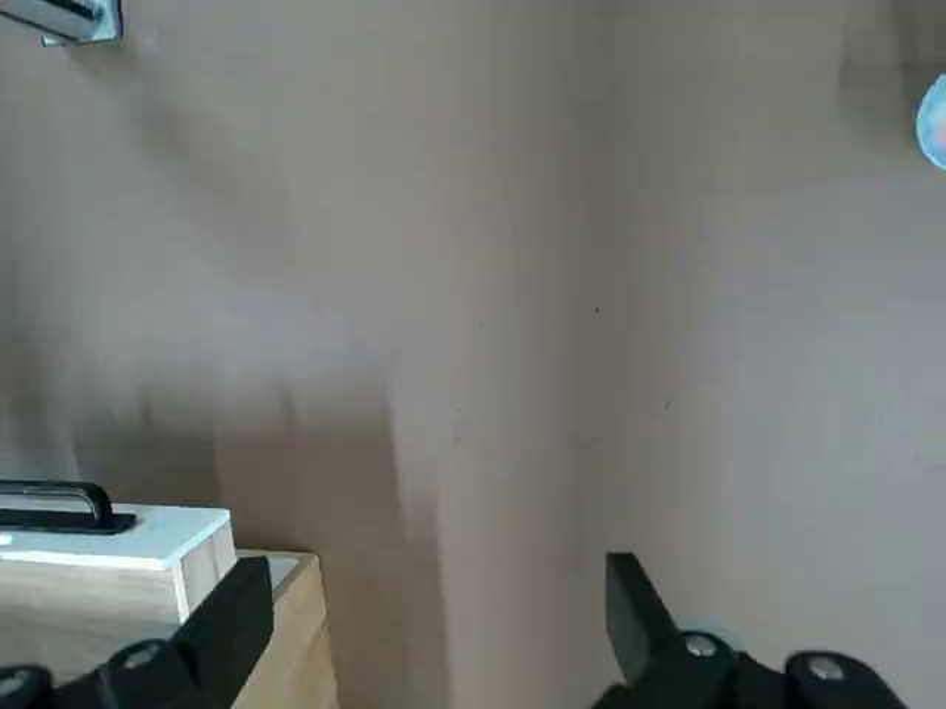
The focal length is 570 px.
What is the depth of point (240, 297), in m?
0.556
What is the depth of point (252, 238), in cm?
54.0
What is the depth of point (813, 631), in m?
0.519
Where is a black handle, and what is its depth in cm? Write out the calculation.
Position in the image: (99, 520)
Endpoints: (65, 532), (68, 482)
Span in the image = √((68 - 65)² + (532 - 482)²) = 50 px
Actual span ≈ 4.0 cm
Depth = focal length · actual span / span in the image = 570 · 4.0 / 50 = 45.6 cm
